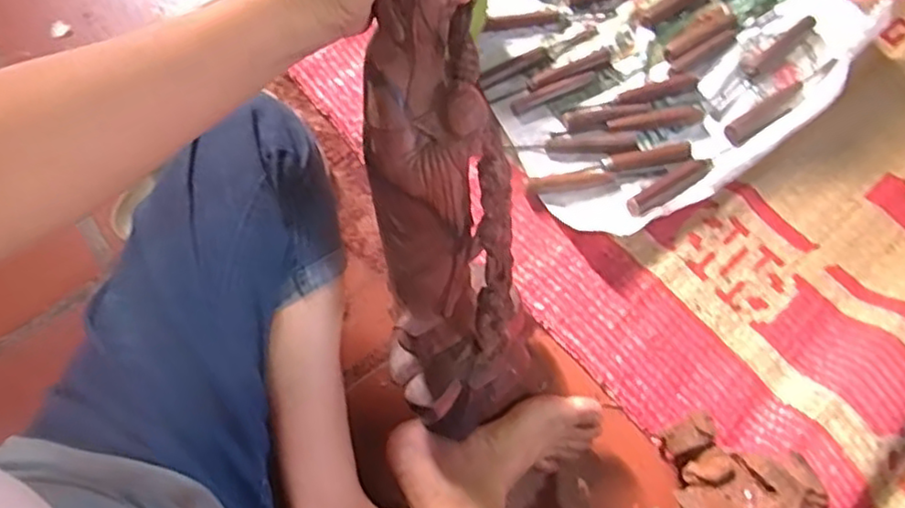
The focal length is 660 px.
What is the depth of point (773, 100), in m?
0.78
